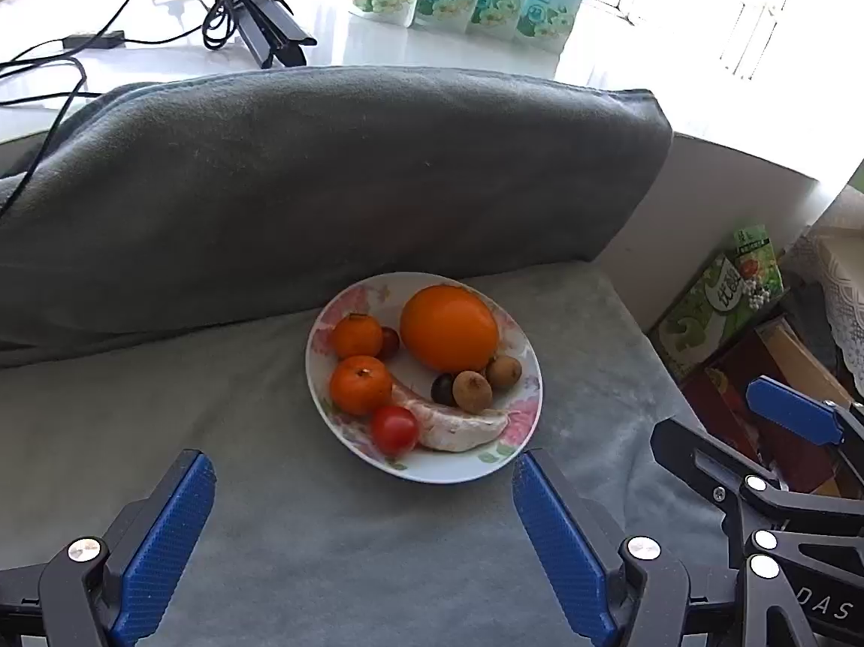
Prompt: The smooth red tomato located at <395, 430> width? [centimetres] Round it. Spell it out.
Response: three centimetres

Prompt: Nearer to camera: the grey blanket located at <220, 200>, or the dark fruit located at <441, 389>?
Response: the grey blanket

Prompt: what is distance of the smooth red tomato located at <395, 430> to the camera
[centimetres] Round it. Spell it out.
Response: twenty-eight centimetres

